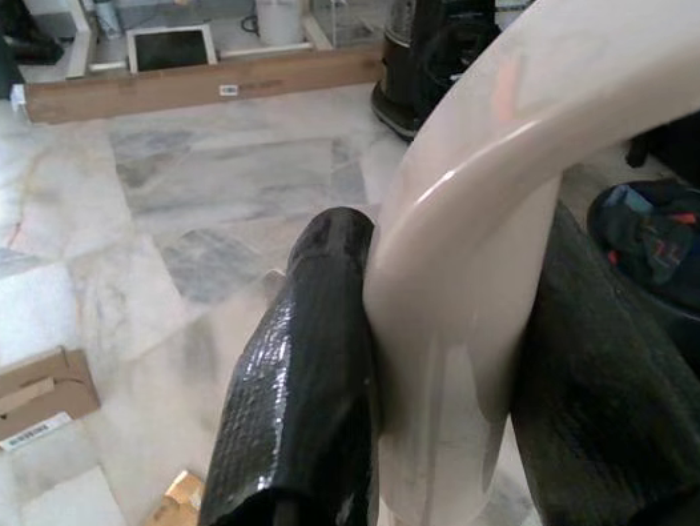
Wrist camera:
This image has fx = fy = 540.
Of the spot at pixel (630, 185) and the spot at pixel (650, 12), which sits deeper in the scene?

spot at pixel (630, 185)

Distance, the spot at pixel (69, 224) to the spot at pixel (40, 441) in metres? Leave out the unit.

0.516

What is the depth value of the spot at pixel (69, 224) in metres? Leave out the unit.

1.184

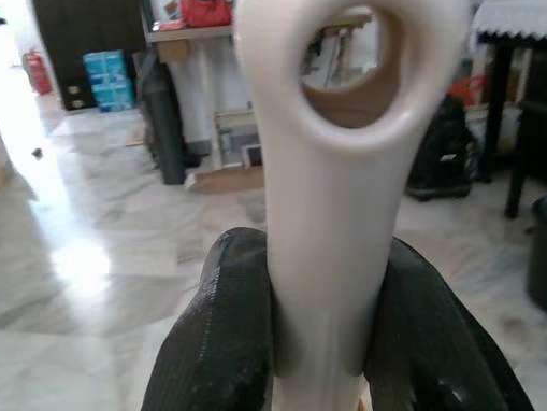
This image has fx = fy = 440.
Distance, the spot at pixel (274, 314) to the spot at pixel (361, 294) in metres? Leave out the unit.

0.015

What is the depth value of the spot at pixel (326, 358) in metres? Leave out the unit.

0.079

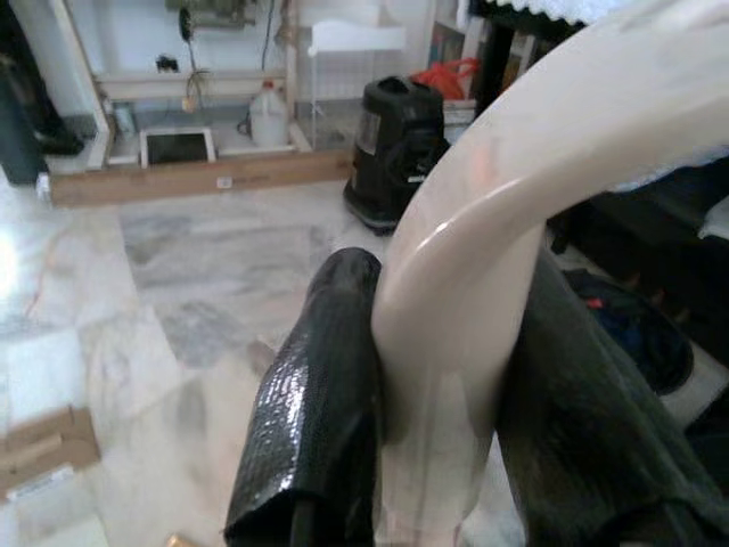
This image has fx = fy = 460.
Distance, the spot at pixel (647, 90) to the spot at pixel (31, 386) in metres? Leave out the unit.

1.165

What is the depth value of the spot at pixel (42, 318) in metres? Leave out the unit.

1.082

